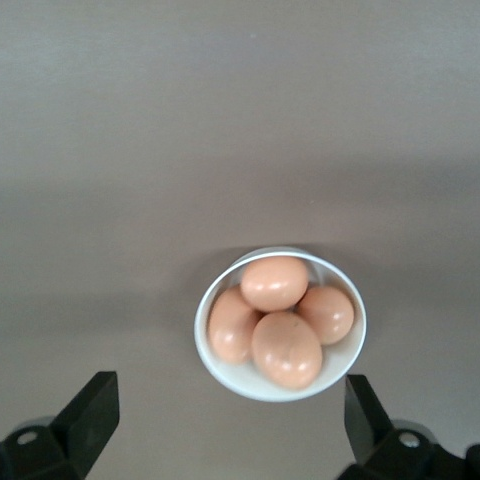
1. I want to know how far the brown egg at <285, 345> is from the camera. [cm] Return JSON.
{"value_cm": 24.3}
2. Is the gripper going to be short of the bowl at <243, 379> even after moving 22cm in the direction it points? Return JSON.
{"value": false}
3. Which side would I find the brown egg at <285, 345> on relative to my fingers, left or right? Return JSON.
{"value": "right"}
